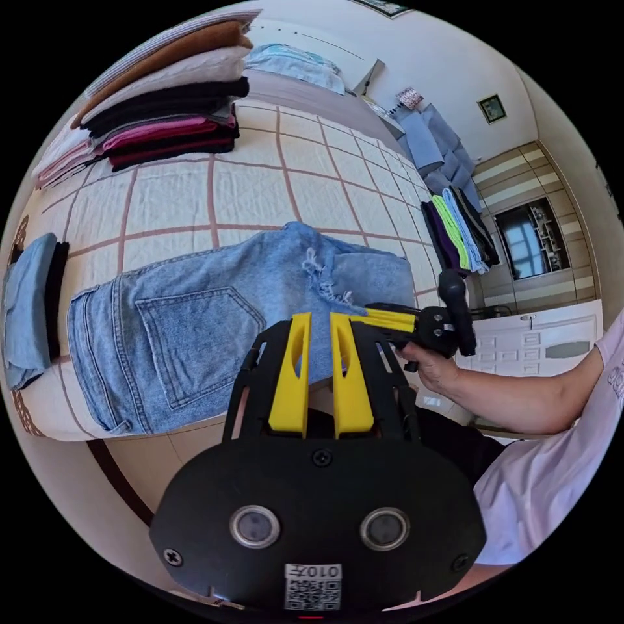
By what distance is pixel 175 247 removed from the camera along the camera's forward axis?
0.979 feet

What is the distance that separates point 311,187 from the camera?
47.9 cm

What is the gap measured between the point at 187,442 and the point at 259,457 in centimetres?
124.9

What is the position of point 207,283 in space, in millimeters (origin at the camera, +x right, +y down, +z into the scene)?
(-194, -61, 296)

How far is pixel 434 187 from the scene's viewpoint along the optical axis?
1.79m

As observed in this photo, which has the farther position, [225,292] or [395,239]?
[395,239]

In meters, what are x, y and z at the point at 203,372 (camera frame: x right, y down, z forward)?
(-0.188, 0.095, 0.270)

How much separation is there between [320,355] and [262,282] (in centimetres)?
19.9

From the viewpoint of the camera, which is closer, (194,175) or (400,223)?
(194,175)

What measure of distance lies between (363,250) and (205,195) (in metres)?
0.44

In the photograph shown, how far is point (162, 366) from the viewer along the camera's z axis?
23.2 cm

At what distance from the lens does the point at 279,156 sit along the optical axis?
443mm

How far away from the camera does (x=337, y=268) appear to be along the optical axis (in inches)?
16.67

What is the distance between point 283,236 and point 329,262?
0.400ft

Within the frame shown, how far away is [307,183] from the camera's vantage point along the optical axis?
1.557ft

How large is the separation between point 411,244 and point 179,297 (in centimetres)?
83.6

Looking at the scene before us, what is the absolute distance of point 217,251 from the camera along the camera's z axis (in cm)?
31.7

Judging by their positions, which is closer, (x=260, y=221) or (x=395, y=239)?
(x=260, y=221)

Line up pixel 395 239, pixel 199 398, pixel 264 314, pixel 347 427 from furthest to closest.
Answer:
1. pixel 395 239
2. pixel 264 314
3. pixel 199 398
4. pixel 347 427

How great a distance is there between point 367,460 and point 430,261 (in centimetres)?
95.3

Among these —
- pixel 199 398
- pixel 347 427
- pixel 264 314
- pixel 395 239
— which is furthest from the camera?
pixel 395 239

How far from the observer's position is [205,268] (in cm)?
28.6

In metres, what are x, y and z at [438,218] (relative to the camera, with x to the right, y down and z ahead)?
(0.675, -0.533, 0.768)
